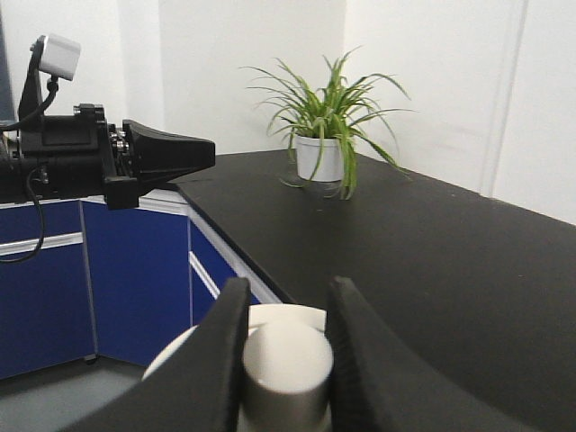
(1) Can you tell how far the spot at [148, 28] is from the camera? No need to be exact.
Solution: 1.45 m.
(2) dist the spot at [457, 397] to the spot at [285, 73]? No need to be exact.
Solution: ~1.62 m
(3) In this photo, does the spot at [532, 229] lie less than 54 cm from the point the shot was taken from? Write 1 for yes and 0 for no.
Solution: 0
